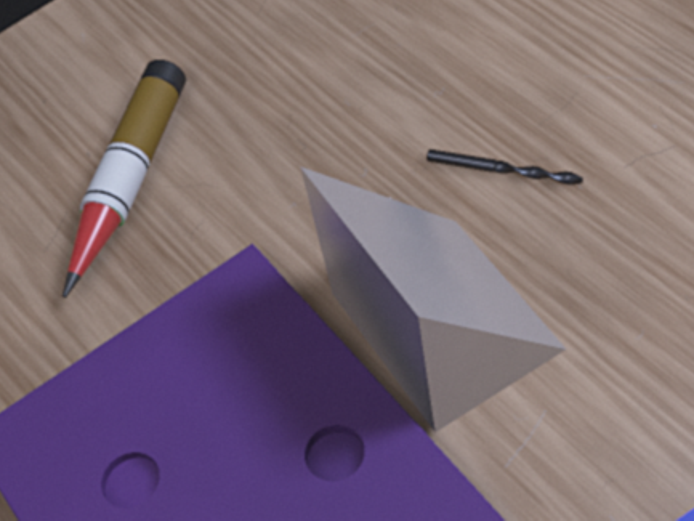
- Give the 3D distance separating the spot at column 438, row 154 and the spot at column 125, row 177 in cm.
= 11
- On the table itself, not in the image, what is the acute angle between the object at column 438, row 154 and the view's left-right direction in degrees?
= 17
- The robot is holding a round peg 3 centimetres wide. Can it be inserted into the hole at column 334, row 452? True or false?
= false
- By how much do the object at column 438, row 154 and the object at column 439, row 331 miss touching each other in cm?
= 2
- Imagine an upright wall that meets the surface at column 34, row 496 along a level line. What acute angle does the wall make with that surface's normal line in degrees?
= 0
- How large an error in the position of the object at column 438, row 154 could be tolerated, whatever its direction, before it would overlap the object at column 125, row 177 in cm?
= 9
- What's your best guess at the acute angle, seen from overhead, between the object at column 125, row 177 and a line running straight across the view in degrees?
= 75
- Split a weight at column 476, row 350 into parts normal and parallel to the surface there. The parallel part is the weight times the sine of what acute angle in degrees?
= 90
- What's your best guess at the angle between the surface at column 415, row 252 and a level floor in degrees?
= 54
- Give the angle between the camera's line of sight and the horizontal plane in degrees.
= 55
